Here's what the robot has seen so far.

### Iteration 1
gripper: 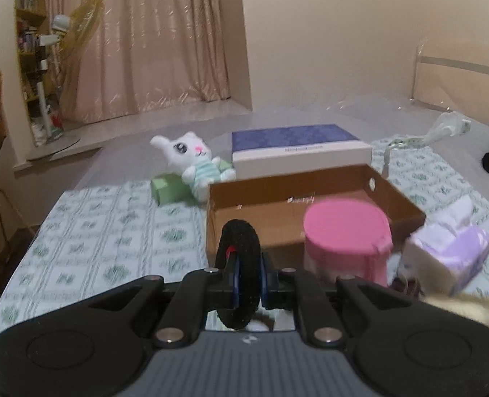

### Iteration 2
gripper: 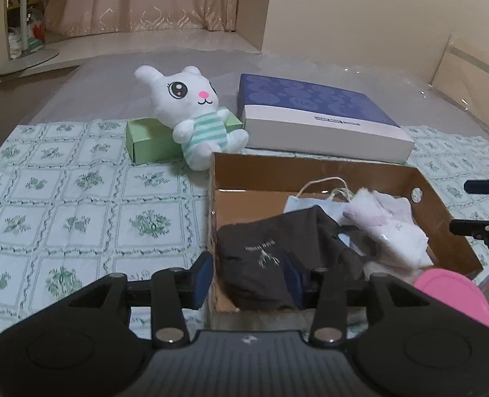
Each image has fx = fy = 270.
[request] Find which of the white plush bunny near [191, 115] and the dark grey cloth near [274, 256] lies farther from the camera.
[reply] The white plush bunny is deeper.
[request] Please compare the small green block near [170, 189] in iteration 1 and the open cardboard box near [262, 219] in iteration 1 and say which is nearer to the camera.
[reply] The open cardboard box is the nearer one.
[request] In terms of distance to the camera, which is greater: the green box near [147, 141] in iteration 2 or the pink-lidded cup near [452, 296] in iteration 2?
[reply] That would be the green box.
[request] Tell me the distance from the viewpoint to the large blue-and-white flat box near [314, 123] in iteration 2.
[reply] The camera is 18.0 inches from the large blue-and-white flat box near [314, 123] in iteration 2.
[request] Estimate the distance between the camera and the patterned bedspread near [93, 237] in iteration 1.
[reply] Its depth is about 18.9 inches.
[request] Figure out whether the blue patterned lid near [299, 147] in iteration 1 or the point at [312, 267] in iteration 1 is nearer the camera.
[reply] The point at [312, 267] in iteration 1 is the nearer one.
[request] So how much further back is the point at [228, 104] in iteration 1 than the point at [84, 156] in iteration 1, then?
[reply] Roughly 19.8 inches.
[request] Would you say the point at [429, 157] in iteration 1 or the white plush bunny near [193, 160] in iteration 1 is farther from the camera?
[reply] It would be the point at [429, 157] in iteration 1.
